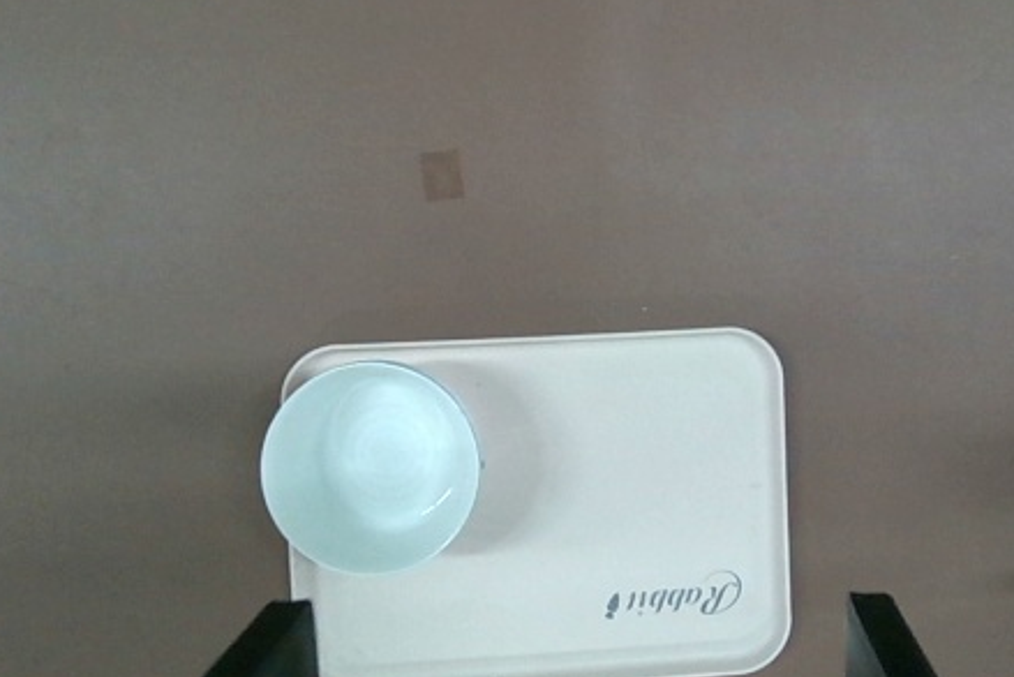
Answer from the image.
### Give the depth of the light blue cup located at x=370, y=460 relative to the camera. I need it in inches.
Approximately 21.0 inches

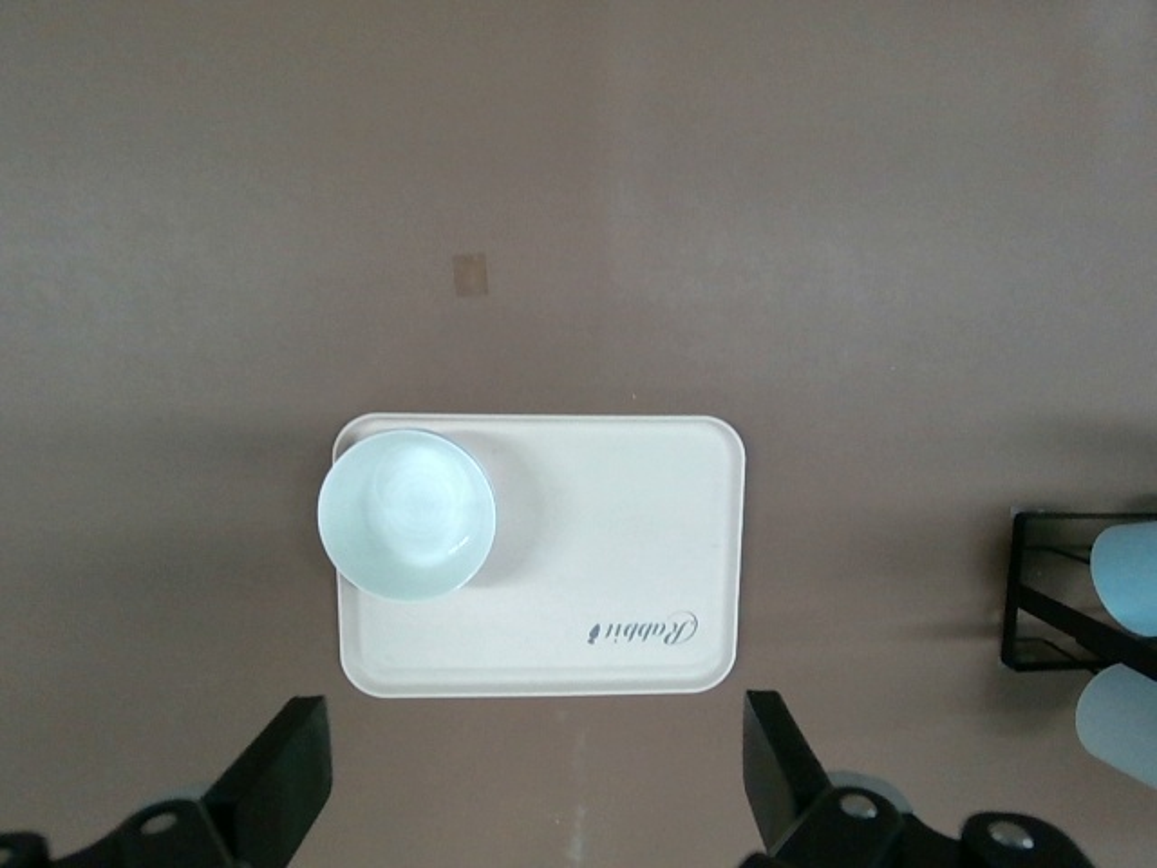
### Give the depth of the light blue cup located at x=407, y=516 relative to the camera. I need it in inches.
Approximately 20.2 inches

